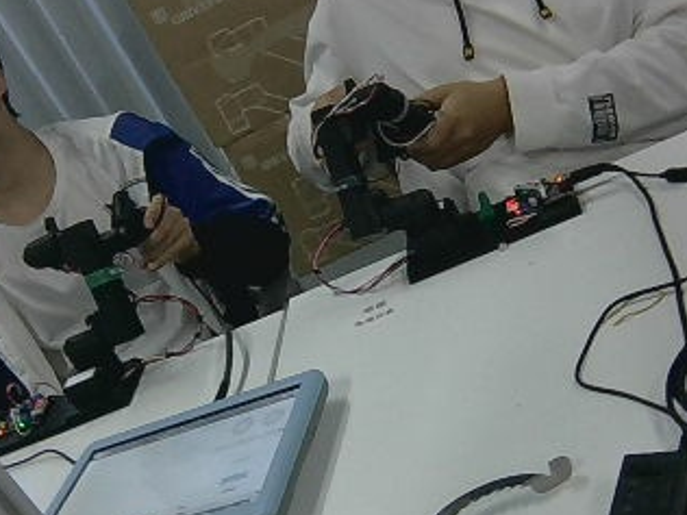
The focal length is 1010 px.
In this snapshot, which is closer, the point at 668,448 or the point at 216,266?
the point at 668,448

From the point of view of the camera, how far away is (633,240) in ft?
3.123

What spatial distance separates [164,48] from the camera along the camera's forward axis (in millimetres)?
2833

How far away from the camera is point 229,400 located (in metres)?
0.984

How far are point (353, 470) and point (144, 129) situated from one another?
0.867 meters

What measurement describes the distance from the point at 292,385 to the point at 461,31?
0.616 m

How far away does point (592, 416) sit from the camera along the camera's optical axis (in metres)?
0.768

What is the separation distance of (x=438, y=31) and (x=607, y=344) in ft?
2.157

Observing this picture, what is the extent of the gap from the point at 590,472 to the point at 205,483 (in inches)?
13.65

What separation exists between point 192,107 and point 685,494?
2.437 meters

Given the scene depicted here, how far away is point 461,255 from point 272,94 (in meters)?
1.894

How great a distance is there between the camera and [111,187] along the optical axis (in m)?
1.507

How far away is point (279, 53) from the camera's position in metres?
2.845

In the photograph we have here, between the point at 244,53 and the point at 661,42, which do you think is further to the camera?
the point at 244,53

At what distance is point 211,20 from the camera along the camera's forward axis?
2.807 metres

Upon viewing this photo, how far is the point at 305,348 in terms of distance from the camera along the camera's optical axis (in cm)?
108.3

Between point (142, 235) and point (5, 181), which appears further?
point (5, 181)

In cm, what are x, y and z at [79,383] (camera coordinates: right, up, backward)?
(-30.9, -14.8, -118.1)

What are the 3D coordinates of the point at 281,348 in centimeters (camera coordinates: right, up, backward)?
(-6.8, -10.0, -110.8)

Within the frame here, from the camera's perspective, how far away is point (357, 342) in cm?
103.7

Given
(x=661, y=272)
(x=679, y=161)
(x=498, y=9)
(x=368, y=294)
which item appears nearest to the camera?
(x=661, y=272)

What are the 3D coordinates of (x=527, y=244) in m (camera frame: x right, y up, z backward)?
(0.189, 0.013, -1.039)

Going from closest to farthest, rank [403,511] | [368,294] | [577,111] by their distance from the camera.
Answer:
[403,511]
[368,294]
[577,111]
